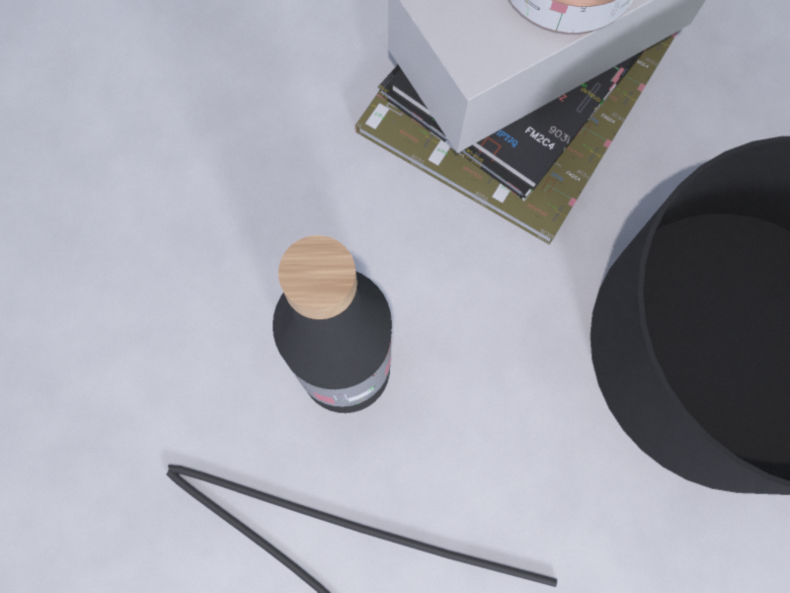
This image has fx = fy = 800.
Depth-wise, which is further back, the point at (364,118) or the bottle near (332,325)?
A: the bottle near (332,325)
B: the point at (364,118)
B
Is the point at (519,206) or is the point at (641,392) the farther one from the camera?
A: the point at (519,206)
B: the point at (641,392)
A
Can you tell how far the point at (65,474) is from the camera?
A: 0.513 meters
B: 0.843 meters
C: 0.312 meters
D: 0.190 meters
A
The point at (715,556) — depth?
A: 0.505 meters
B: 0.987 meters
A
